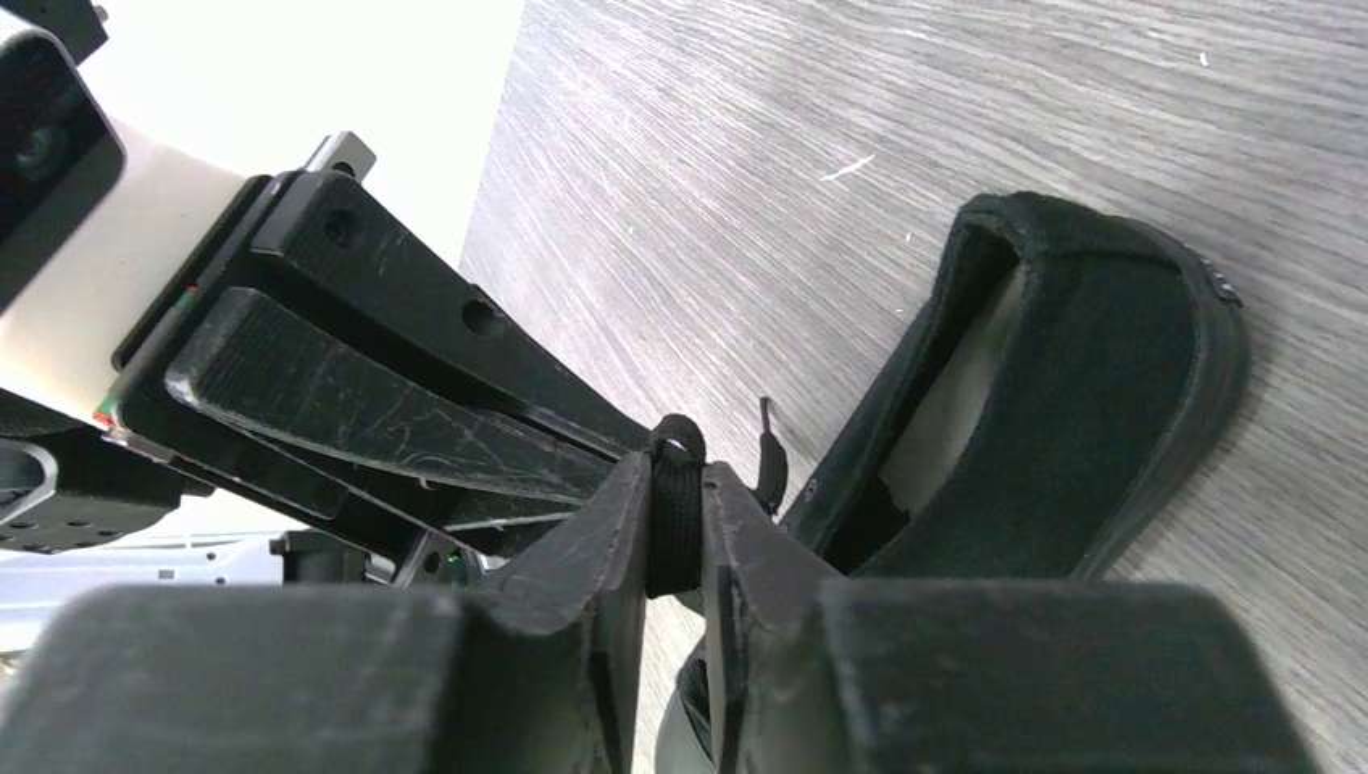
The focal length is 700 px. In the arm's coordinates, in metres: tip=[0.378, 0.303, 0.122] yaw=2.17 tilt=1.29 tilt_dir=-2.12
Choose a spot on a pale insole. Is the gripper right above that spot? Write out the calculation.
Pale insole: pixel (928, 450)
Spot straight below the gripper: (835, 477)
Gap right in the picture ≈ 0.026 m
Gap up in the picture ≈ 0.006 m
Picture right, in the arm's axes = (cos(yaw), sin(yaw)) = (cos(2.17), sin(2.17)) = (-0.564, 0.826)
Picture up, in the arm's axes = (-sin(yaw), cos(yaw)) = (-0.826, -0.564)
Move = gap right · picture right + gap up · picture up = 0.026 · (-0.564, 0.826) + 0.006 · (-0.826, -0.564) = (-0.020, 0.018) m
Goal = tip + move = (0.378, 0.303) + (-0.020, 0.018) = (0.358, 0.321) m
Length of the move = √((-0.020)² + 0.018²) = 0.027 m
Lined up (within 0.02 m)? 0.027 ≥ 0.02, so no
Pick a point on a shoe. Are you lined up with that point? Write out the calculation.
Shoe: pixel (1042, 415)
Spot straight below the gripper: (835, 477)
Gap right in the picture ≈ 0.054 m
Gap up in the picture ≈ 0.010 m
Picture right, in the arm's axes = (cos(yaw), sin(yaw)) = (cos(2.17), sin(2.17)) = (-0.564, 0.826)
Picture up, in the arm's axes = (-sin(yaw), cos(yaw)) = (-0.826, -0.564)
Move = gap right · picture right + gap up · picture up = 0.054 · (-0.564, 0.826) + 0.010 · (-0.826, -0.564) = (-0.039, 0.039) m
Goal = tip + move = (0.378, 0.303) + (-0.039, 0.039) = (0.339, 0.342) m
Length of the move = √((-0.039)² + 0.039²) = 0.055 m
Lined up (within 0.02 m)? 0.055 ≥ 0.02, so no
